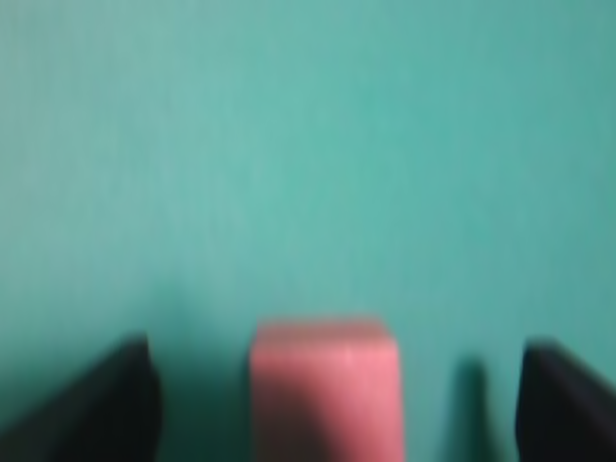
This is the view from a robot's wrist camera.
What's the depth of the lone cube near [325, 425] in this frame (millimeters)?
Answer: 127 mm or so.
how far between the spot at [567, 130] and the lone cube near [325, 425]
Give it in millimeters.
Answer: Around 91 mm, point to point.
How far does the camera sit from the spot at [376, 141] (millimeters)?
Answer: That's 151 mm.
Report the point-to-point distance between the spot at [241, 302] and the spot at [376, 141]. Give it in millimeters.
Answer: About 50 mm, straight-line.
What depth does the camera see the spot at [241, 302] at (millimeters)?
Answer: About 153 mm.
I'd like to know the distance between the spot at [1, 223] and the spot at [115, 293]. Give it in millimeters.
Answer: About 31 mm apart.
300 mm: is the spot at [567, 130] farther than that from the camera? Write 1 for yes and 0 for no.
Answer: 0
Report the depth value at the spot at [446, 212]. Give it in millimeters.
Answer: 152 mm from the camera.
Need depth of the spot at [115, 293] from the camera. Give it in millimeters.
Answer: It's about 152 mm away.
